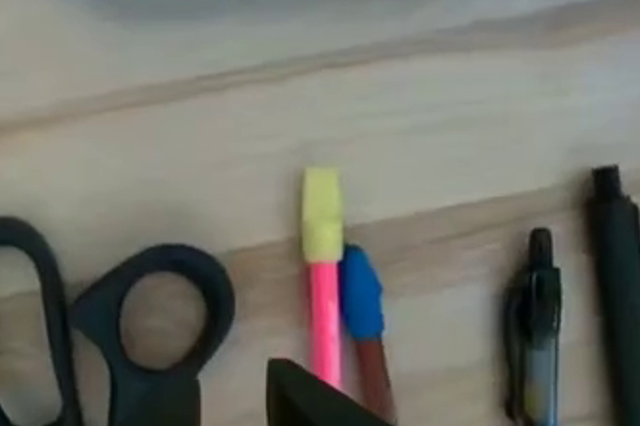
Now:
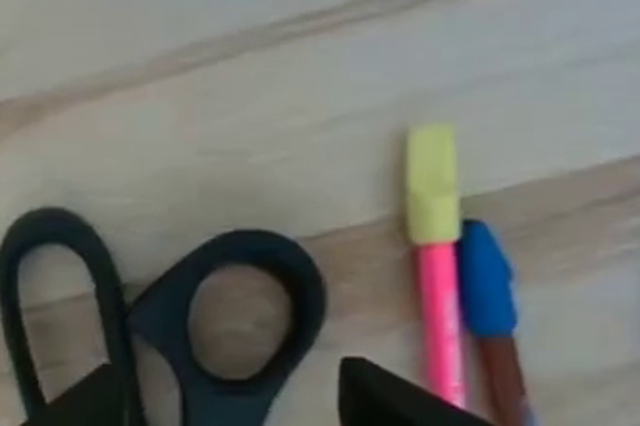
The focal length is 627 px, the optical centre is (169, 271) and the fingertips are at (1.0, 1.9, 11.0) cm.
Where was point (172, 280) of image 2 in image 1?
[109, 284]
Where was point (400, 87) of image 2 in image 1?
[298, 137]
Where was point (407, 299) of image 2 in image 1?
[299, 306]
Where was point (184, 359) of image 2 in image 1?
[116, 352]
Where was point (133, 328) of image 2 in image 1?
[73, 323]
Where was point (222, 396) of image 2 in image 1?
[145, 382]
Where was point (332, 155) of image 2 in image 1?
[243, 187]
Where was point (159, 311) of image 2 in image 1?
[96, 309]
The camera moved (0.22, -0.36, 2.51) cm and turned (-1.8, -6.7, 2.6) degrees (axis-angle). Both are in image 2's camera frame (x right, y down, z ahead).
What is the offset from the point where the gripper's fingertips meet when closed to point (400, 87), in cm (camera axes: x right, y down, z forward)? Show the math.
In image 1: (298, 137)
Lens distortion: small
With the camera's turn undone = (298, 137) rotated by (1.8, 6.7, -2.6) degrees = (371, 104)
Shift in x = 371 - 400 = -29 px
Pixels from centre = 371 - 169 = 202 px
Depth = (focal length * move right - pixels from centre * move ahead) / shift = (627 * 0.22 - 202 * 2.51) / (-29) = (137.94 - 507.02) / (-29) = -369.08 / (-29) = 12.7 cm
Right of the camera = (x - centre x) * depth / focal length = (400 - 169) * 12.7 / 627 = 4.7 cm
Down from the camera = (y - centre y) * depth / focal length = (87 - 271) * 12.7 / 627 = -3.7 cm
Offset = (right, down, depth) - fingertips = (4.7, -3.7, 12.7) - (1.0, 1.9, 11.0) = (3.7, -5.6, 1.7) cm
Would the fingertips close on that exact spot? no
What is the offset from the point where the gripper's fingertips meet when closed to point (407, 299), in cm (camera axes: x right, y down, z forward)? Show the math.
In image 1: (299, 306)
Lens distortion: small
With the camera's turn undone = (299, 306) rotated by (1.8, 6.7, -2.6) degrees = (379, 279)
Shift in x = 379 - 407 = -28 px
Pixels from centre = 379 - 169 = 210 px
Depth = (focal length * move right - pixels from centre * move ahead) / shift = (627 * 0.22 - 210 * 2.51) / (-28) = (137.94 - 527.1) / (-28) = -389.16 / (-28) = 13.9 cm
Right of the camera = (x - centre x) * depth / focal length = (407 - 169) * 13.9 / 627 = 5.3 cm
Down from the camera = (y - centre y) * depth / focal length = (299 - 271) * 13.9 / 627 = 0.6 cm
Offset = (right, down, depth) - fingertips = (5.3, 0.6, 13.9) - (1.0, 1.9, 11.0) = (4.3, -1.3, 2.9) cm
Would the fingertips close on that exact spot? no
